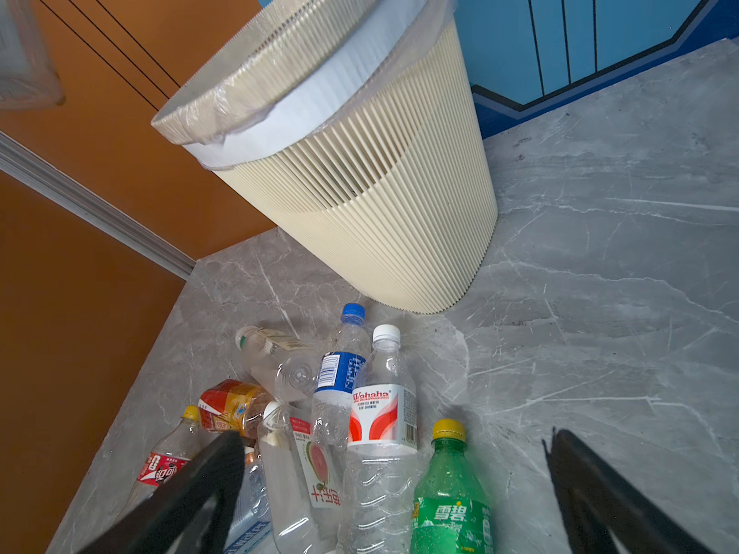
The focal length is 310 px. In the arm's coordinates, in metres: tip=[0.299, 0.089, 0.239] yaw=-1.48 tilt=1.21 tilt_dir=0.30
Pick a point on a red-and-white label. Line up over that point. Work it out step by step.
Red-and-white label: pixel (384, 417)
Spot straight below the gripper: (529, 505)
Error right in the image ≈ -0.102 m
Error up in the image ≈ 0.062 m
Image right, in the arm's axes = (cos(yaw), sin(yaw)) = (cos(-1.48), sin(-1.48)) = (0.091, -0.996)
Image up, in the arm's axes = (-sin(yaw), cos(yaw)) = (0.996, 0.091)
Move = error right × image right + error up × image up = -0.102 × (0.091, -0.996) + 0.062 × (0.996, 0.091) = (0.052, 0.107) m
Target = tip + move = (0.299, 0.089) + (0.052, 0.107) = (0.351, 0.196) m
Distance to move = √(0.052² + 0.107²) = 0.119 m
Lined up to begin with (within 0.02 m)? 0.119 ≥ 0.02, so no
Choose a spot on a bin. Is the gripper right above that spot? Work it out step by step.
Bin: pixel (369, 191)
Spot straight below the gripper: (529, 505)
Error right in the image ≈ -0.036 m
Error up in the image ≈ 0.174 m
Image right, in the arm's axes = (cos(yaw), sin(yaw)) = (cos(-1.48), sin(-1.48)) = (0.091, -0.996)
Image up, in the arm's axes = (-sin(yaw), cos(yaw)) = (0.996, 0.091)
Move = error right × image right + error up × image up = -0.036 × (0.091, -0.996) + 0.174 × (0.996, 0.091) = (0.170, 0.052) m
Target = tip + move = (0.299, 0.089) + (0.170, 0.052) = (0.469, 0.141) m
Distance to move = √(0.170² + 0.052²) = 0.178 m
Lined up (within 0.02 m)? 0.178 ≥ 0.02, so no
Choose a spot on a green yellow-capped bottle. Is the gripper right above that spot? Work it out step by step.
Green yellow-capped bottle: pixel (449, 508)
Spot straight below the gripper: (529, 505)
Error right in the image ≈ -0.049 m
Error up in the image ≈ -0.003 m
Image right, in the arm's axes = (cos(yaw), sin(yaw)) = (cos(-1.48), sin(-1.48)) = (0.091, -0.996)
Image up, in the arm's axes = (-sin(yaw), cos(yaw)) = (0.996, 0.091)
Move = error right × image right + error up × image up = -0.049 × (0.091, -0.996) + (-0.003) × (0.996, 0.091) = (-0.007, 0.049) m
Target = tip + move = (0.299, 0.089) + (-0.007, 0.049) = (0.292, 0.138) m
Distance to move = √((-0.007)² + 0.049²) = 0.049 m
Lined up (within 0.02 m)? 0.049 ≥ 0.02, so no
